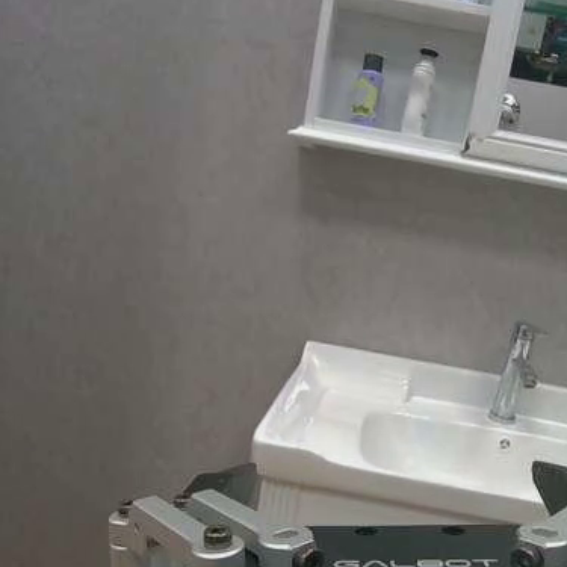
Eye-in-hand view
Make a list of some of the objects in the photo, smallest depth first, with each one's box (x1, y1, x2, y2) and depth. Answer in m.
purple yellow bottle: [351, 53, 384, 127], 1.010 m
white bottle: [401, 48, 438, 136], 1.025 m
chrome faucet: [488, 322, 546, 423], 1.096 m

